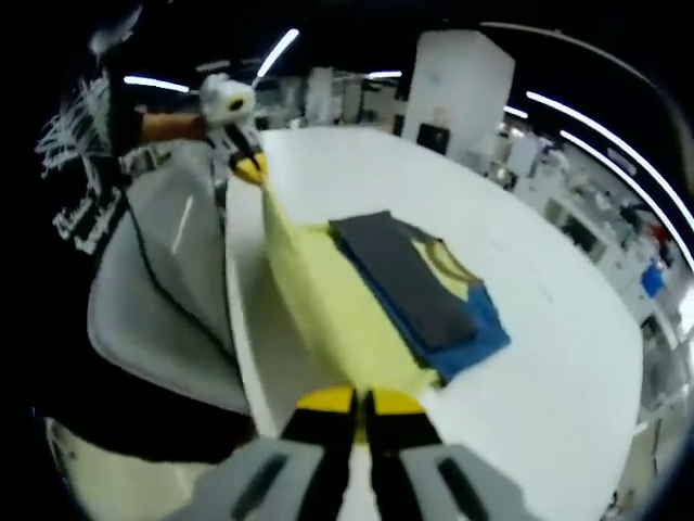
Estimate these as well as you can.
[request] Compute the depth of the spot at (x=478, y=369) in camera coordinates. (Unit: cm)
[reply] Approximately 25.2 centimetres
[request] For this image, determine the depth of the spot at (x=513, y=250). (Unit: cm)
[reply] Approximately 48.9 centimetres
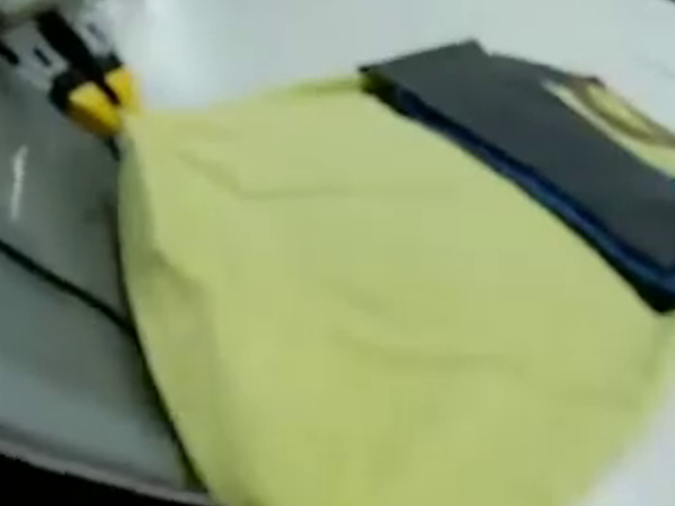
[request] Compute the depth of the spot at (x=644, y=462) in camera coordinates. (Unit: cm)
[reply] Approximately 14.5 centimetres
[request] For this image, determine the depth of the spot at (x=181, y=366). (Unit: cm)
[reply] Approximately 14.8 centimetres
